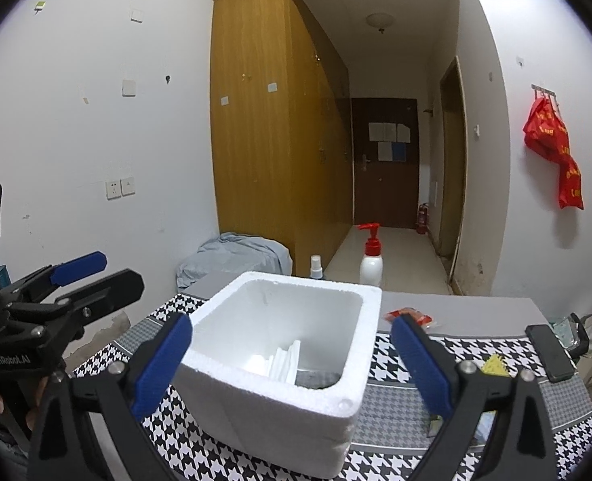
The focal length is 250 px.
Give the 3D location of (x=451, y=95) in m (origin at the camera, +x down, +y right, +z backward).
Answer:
(-1.550, 1.672, -1.928)

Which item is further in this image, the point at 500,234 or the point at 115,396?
the point at 500,234

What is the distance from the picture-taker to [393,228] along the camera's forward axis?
3.69 m

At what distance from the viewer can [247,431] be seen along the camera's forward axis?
16.9cm

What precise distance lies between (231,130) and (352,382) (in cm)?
165.1

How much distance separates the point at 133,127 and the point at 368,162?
3.33 meters

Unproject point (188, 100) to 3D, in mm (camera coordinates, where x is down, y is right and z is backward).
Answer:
(-905, -681, -1297)

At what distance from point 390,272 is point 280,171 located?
1518 mm

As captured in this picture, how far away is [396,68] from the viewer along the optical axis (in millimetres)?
2918

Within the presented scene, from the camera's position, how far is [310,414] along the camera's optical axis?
12.8 cm

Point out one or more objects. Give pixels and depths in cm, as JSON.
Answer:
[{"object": "houndstooth cloth", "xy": [404, 413], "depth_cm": 24.7}]

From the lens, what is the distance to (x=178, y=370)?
172 millimetres

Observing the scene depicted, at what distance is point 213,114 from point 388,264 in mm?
2175

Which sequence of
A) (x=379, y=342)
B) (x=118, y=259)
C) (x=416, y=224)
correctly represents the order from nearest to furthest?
(x=379, y=342) → (x=118, y=259) → (x=416, y=224)

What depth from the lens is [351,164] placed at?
11.813ft

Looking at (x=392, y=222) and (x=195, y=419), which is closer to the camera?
(x=195, y=419)

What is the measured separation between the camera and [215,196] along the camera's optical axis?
1688 mm

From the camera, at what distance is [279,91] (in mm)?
1312
